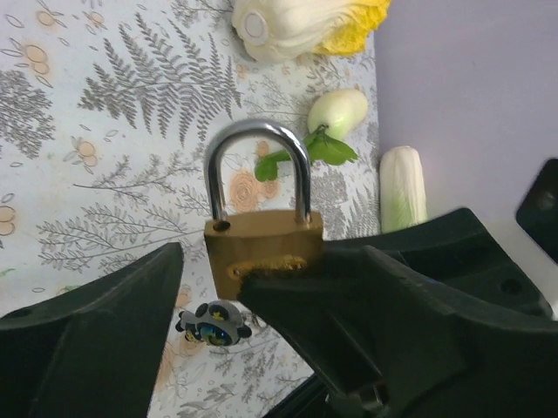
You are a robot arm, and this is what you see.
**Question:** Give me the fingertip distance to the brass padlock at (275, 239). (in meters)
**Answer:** around 0.018 meters

